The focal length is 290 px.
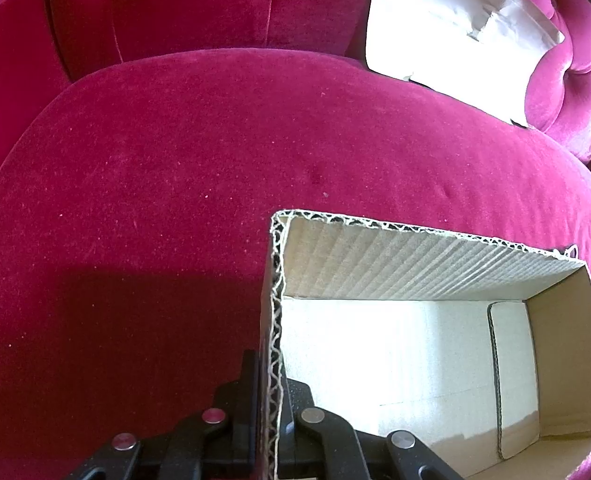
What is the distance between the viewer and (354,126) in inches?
8.91

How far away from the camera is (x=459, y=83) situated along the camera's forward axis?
292 millimetres

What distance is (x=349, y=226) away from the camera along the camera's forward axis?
0.10 meters

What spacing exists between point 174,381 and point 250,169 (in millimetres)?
140

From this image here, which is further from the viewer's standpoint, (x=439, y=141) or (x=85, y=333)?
(x=439, y=141)

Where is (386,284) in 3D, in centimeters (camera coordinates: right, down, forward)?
(4.6, 2.1, 14.0)

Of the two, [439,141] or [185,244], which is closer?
[185,244]

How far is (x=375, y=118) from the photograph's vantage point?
0.24 m

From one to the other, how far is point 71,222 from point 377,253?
7.52 inches

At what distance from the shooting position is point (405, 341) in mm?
147

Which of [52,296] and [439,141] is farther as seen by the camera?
[439,141]

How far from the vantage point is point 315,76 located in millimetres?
259

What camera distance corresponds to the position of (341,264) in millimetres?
125

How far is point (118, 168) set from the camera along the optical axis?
17.9 centimetres

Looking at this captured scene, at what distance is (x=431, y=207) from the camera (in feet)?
0.65

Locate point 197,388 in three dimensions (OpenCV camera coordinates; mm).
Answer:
(-48, 73, 123)

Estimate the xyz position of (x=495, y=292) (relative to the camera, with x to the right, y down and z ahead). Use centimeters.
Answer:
(13.5, 2.9, 15.6)

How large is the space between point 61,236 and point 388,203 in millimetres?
227

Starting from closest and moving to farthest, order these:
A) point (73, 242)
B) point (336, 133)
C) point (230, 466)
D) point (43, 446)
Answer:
point (230, 466)
point (43, 446)
point (73, 242)
point (336, 133)

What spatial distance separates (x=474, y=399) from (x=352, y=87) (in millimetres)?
282

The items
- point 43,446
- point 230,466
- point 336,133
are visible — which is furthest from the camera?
point 336,133

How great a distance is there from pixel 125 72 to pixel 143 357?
0.31 m

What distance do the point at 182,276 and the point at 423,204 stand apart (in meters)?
0.17
